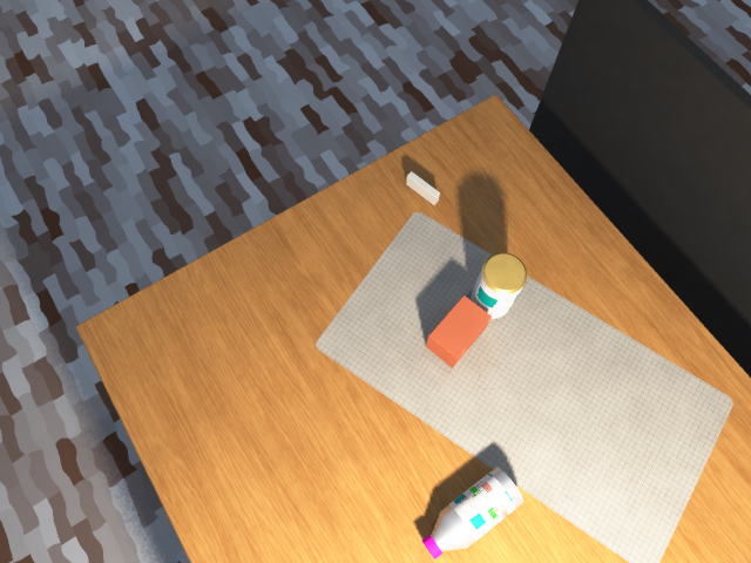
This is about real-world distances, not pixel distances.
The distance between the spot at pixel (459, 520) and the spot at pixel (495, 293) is 32 cm.
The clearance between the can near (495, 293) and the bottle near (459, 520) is 23 cm.
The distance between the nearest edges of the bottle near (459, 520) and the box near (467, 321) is 16 cm.
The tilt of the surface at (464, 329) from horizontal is 0 deg.
